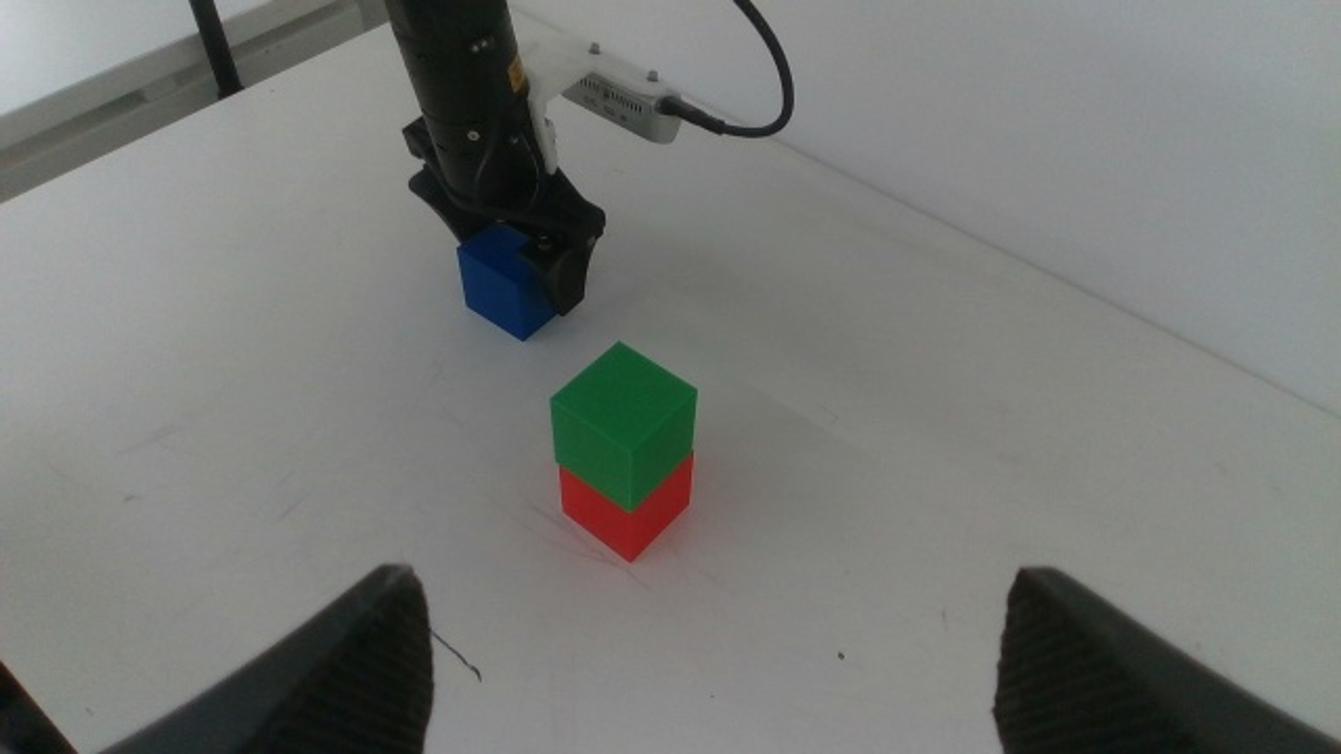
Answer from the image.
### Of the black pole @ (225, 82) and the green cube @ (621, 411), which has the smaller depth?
The green cube

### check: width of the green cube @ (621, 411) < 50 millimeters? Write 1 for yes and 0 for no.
0

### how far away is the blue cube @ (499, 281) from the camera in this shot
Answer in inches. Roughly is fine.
23 inches

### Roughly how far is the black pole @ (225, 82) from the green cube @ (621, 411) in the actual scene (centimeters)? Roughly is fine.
58 centimeters

